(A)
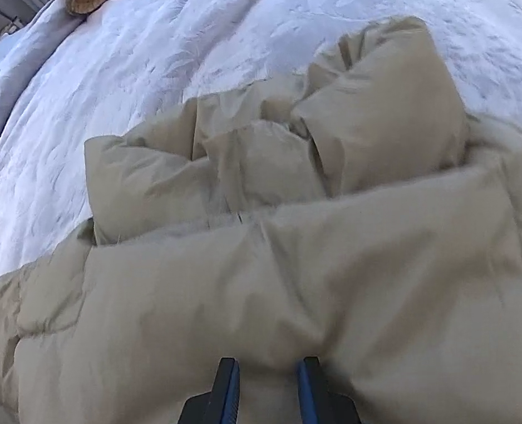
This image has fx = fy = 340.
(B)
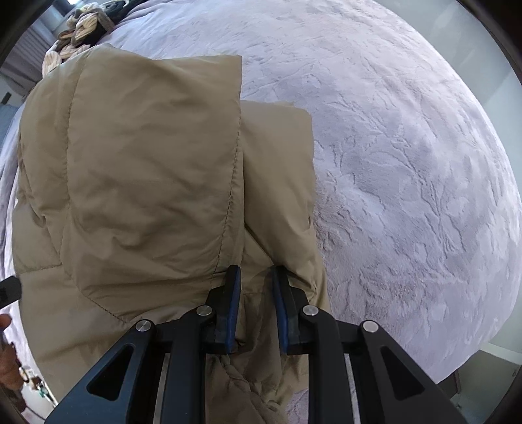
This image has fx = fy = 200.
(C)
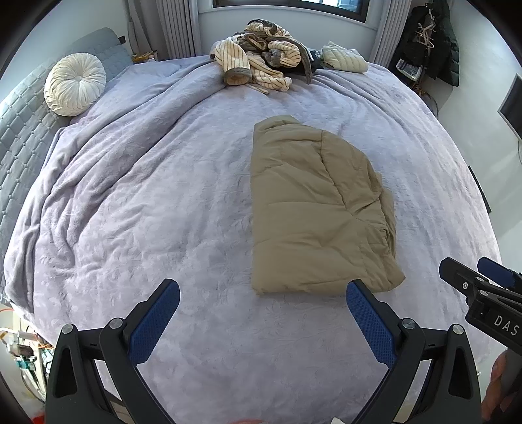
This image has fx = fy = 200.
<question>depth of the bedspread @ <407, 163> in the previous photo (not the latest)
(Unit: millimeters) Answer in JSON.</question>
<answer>{"answer_mm": 145}</answer>
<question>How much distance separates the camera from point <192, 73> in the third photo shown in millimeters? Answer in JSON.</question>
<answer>{"answer_mm": 681}</answer>
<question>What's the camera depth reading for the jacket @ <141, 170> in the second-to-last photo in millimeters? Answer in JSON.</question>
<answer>{"answer_mm": 80}</answer>
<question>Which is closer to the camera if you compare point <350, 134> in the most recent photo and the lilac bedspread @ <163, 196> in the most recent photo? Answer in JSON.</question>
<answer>{"answer": "lilac bedspread @ <163, 196> in the most recent photo"}</answer>
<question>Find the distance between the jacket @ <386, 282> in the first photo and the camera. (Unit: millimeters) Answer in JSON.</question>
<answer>{"answer_mm": 125}</answer>
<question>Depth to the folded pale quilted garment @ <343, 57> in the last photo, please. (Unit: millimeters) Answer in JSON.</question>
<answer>{"answer_mm": 779}</answer>
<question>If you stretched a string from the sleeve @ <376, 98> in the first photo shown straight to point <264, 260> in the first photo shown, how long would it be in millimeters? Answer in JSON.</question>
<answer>{"answer_mm": 99}</answer>
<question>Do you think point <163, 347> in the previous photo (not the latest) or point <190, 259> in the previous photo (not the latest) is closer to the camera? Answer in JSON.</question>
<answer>{"answer": "point <163, 347> in the previous photo (not the latest)"}</answer>
